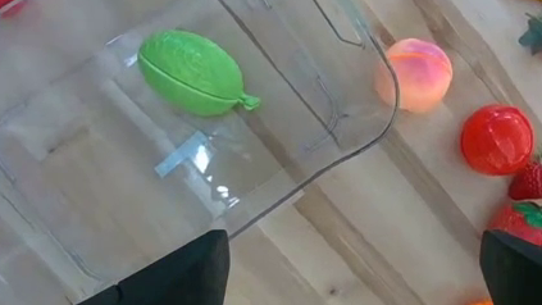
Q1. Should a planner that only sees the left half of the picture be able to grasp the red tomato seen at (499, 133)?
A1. no

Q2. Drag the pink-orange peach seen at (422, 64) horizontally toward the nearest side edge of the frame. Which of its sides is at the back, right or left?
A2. left

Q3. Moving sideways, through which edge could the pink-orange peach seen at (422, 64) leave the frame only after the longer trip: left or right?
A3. left

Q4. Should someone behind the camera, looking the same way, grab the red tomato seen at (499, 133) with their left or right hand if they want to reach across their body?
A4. left

